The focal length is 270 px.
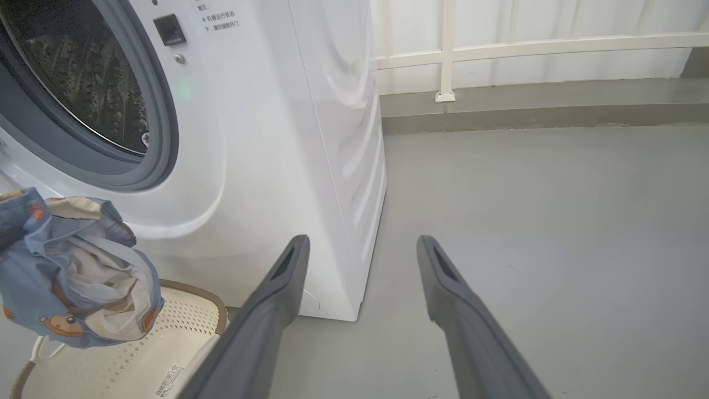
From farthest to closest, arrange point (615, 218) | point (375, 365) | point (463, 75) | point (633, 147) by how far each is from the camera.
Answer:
point (463, 75)
point (633, 147)
point (615, 218)
point (375, 365)

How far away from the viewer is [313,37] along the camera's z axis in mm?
262

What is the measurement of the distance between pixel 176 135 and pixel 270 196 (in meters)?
0.125

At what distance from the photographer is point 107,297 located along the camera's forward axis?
0.827 ft

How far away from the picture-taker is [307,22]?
0.247 meters

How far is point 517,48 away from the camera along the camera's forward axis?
2.759ft

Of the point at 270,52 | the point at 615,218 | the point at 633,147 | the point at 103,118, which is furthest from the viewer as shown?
the point at 633,147

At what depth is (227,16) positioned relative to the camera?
0.187 meters

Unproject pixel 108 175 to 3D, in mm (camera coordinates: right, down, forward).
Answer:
(-346, -32, 370)

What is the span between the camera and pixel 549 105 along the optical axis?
84.4 centimetres

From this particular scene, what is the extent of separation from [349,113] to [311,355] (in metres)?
0.389

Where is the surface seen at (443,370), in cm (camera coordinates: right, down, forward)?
(13.1, 25.1, 39.1)

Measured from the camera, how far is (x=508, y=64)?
0.961 m

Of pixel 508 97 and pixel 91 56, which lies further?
pixel 508 97

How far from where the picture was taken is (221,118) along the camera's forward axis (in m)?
0.246

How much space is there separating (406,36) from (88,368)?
1135 millimetres

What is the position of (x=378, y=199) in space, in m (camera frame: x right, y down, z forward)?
(0.055, 0.004, 0.627)

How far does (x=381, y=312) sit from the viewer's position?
1.573 feet

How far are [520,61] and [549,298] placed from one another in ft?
2.851

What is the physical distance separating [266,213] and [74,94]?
1.441 ft

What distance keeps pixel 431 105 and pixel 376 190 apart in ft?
1.755

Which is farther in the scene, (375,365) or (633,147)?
(633,147)
